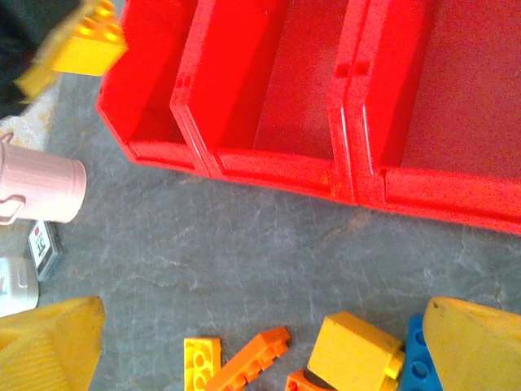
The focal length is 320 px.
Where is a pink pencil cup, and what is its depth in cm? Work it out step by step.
Position in the image: (45, 190)
Edge pixels: (43, 152), (43, 220)
Apparent size = 220 - 152 = 68 px
Real size ≈ 8.9 cm
Depth = focal length * real size / apparent size = 320 * 8.9 / 68 = 41.9 cm
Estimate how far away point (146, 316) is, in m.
0.314
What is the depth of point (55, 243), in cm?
44.3
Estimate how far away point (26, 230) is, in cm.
52.3
